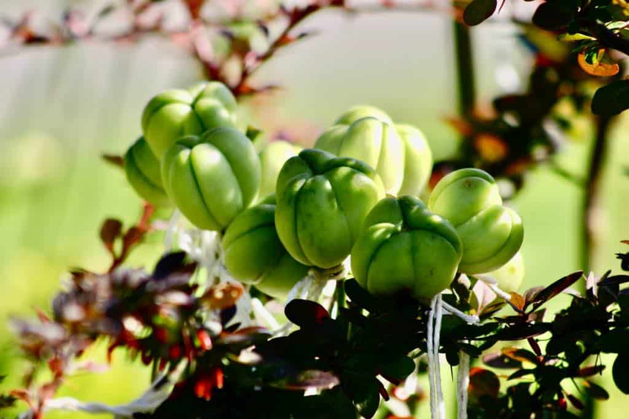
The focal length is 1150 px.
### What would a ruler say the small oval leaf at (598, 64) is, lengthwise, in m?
Roughly 0.014 m.

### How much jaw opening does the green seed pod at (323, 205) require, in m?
Roughly 0.034 m.

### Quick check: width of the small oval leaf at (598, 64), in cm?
Roughly 0.8 cm.

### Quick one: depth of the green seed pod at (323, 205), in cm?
Roughly 35.0 cm.

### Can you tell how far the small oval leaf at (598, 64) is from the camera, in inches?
Roughly 13.9 in.

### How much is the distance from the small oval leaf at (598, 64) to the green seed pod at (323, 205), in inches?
Roughly 3.7 in.

